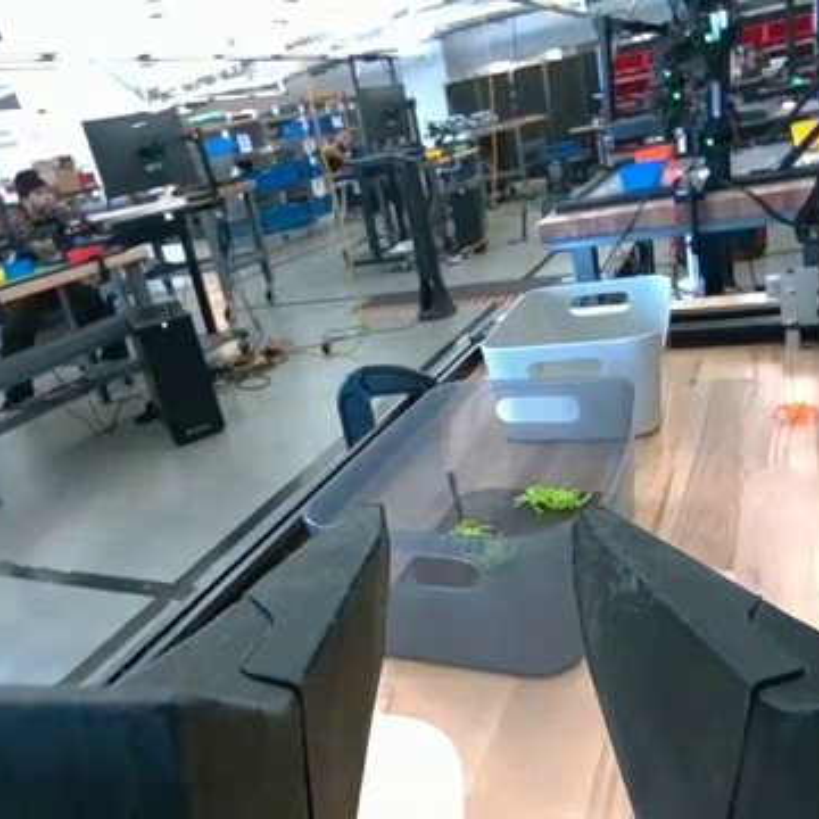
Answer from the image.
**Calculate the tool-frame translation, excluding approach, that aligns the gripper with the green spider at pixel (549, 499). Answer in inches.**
Go 2.9 in right and 6.3 in down.

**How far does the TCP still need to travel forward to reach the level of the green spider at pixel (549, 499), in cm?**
34.1 cm from the fingertips.

